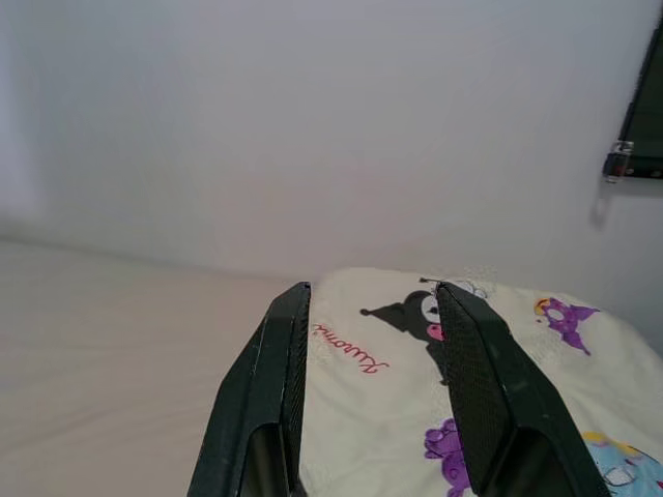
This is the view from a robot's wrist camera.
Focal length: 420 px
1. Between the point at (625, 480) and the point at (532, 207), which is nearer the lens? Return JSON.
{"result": "point at (625, 480)"}
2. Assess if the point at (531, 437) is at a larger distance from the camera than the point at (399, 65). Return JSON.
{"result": false}
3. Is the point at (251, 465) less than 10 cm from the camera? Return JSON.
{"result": true}
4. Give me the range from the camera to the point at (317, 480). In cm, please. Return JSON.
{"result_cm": 47.8}
